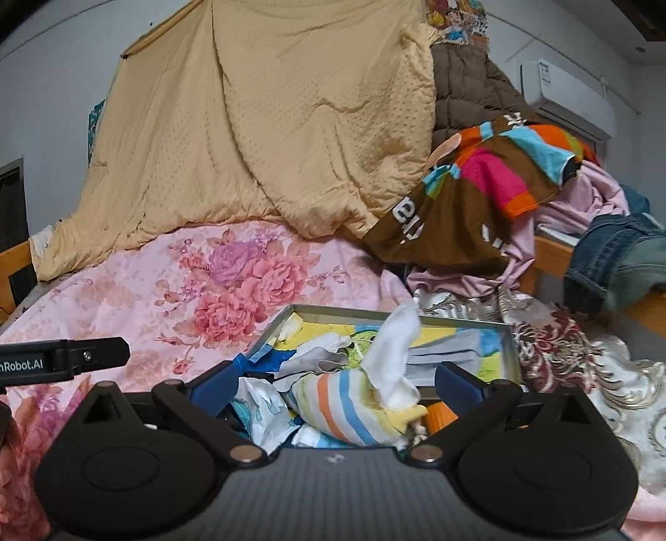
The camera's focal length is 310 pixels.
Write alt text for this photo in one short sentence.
A robotic gripper faces a tray of small cloth items on a bed with floral bedding.
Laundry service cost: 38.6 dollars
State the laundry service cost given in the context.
38.6 dollars
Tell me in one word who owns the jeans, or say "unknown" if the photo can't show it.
Unknown
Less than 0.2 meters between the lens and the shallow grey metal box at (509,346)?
No
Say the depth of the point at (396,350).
0.298 meters
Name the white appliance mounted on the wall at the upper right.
An air conditioner
